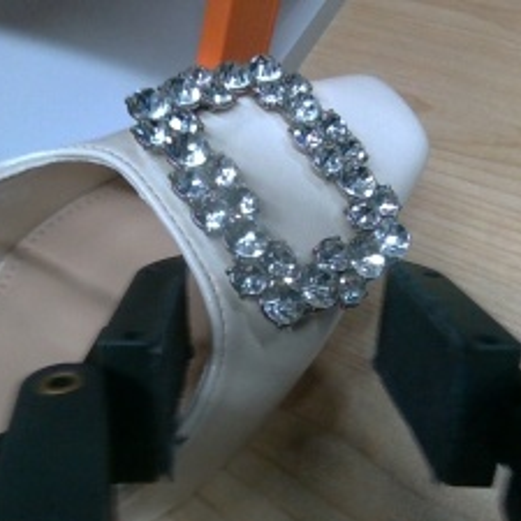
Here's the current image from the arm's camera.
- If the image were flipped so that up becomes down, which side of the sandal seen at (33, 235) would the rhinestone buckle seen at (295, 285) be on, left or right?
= right
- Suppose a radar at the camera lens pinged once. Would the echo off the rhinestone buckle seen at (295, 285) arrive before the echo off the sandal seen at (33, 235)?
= yes
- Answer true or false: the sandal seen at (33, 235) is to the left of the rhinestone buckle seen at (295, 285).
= true
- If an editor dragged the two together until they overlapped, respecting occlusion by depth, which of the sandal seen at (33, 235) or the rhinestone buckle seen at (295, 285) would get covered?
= the sandal
